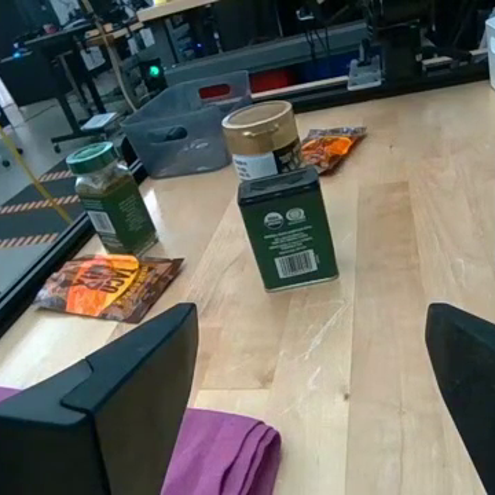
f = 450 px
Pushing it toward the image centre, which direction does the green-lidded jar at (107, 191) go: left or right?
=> right
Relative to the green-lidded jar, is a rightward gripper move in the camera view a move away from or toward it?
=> away from
